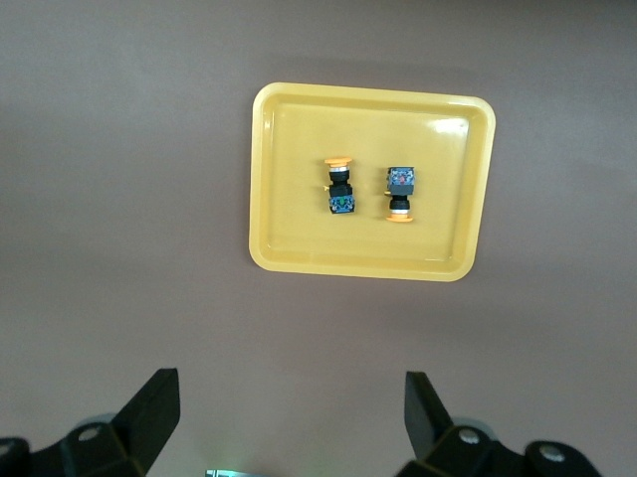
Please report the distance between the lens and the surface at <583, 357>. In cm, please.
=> 63.3 cm, roughly.
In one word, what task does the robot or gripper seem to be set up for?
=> Picking
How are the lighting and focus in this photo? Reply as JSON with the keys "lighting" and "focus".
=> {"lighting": "fairly even and a little dim", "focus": "mostly sharp"}
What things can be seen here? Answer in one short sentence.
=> Two small blue and black parts with orange ends lie in a yellow tray on a grey surface, with two black gripper fingers at the bottom edge.
